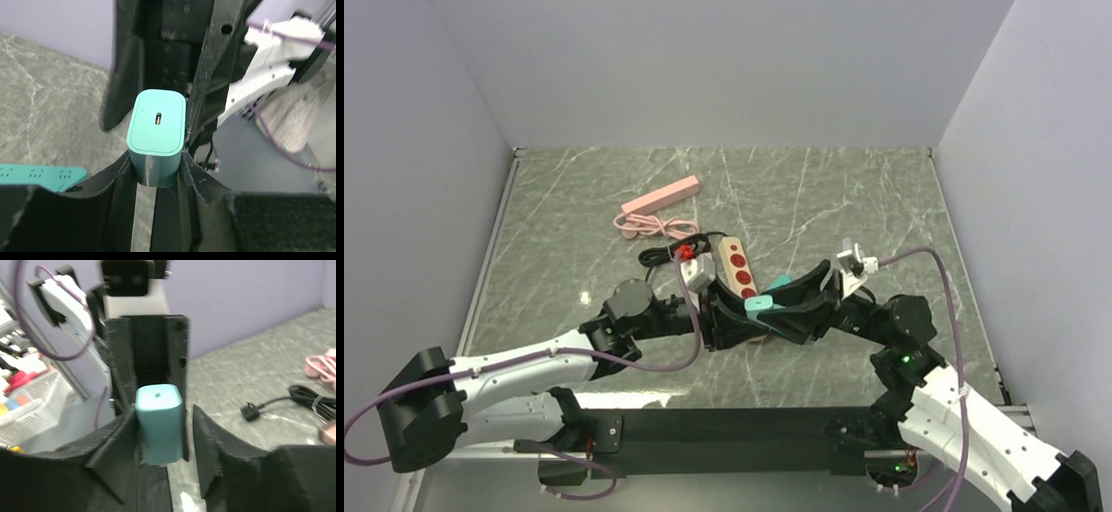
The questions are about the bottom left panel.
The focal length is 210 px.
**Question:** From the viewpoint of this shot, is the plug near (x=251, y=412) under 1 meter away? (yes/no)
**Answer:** Yes

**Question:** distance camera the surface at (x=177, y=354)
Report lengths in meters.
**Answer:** 0.181

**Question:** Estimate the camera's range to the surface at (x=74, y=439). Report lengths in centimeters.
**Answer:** 65.2

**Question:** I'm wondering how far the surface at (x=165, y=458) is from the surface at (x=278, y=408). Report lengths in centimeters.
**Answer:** 41.5

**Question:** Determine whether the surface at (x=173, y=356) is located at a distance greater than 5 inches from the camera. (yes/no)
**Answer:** Yes

